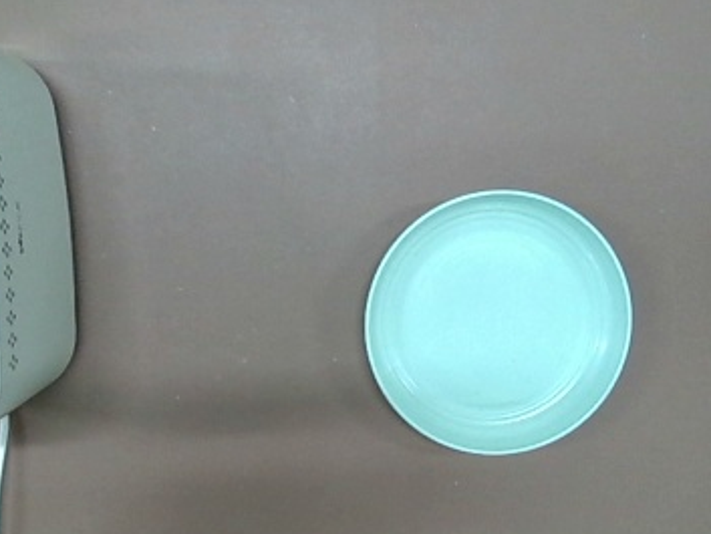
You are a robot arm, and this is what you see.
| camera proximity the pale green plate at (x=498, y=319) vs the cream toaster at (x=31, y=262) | cream toaster |
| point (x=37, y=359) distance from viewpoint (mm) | 490 |
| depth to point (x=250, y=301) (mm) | 597 |
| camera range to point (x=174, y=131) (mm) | 583 |
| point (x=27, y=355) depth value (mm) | 466 |
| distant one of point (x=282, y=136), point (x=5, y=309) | point (x=282, y=136) |
